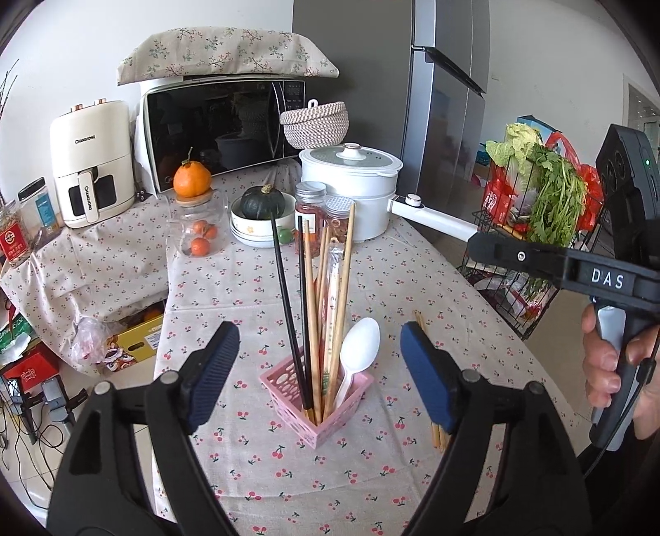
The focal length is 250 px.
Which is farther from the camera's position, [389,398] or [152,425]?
[389,398]

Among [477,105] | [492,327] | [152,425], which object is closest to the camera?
[152,425]

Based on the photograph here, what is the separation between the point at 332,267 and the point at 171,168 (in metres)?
0.490

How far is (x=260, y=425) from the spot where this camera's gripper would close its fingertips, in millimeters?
214

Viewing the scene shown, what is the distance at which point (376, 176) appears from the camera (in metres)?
0.465

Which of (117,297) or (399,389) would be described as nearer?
(399,389)

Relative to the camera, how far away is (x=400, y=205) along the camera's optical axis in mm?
518

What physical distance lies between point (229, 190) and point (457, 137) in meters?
0.857

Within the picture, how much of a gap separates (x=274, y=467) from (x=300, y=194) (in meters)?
0.422

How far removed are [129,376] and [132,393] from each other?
0.742 meters

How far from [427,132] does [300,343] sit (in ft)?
2.081

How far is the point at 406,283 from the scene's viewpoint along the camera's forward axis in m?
0.473

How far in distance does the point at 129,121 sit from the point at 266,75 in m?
0.380

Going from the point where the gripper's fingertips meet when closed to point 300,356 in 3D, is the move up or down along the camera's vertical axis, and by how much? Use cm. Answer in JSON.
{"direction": "down", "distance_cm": 5.9}

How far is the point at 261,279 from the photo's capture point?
0.462 metres

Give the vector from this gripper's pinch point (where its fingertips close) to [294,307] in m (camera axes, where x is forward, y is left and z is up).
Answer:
(0.283, 0.040, -0.044)

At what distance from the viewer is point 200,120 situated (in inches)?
18.94

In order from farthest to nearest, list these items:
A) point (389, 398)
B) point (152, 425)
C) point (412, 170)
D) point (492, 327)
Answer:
1. point (412, 170)
2. point (492, 327)
3. point (389, 398)
4. point (152, 425)

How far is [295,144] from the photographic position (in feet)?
1.877

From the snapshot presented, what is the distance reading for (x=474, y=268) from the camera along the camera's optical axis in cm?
59.0

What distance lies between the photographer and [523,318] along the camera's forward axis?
47.0 centimetres

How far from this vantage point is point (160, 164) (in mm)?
463

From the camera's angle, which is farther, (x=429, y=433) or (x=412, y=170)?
(x=412, y=170)

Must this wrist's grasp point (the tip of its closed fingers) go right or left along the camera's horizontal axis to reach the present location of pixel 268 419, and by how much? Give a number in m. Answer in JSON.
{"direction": "left", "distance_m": 0.060}

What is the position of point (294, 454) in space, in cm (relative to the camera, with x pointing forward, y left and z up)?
(22.2, 2.7, -22.0)

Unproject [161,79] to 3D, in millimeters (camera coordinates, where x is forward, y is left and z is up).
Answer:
(354, 330, 378)

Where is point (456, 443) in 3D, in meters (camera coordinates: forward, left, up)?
(0.049, -0.038, -0.051)
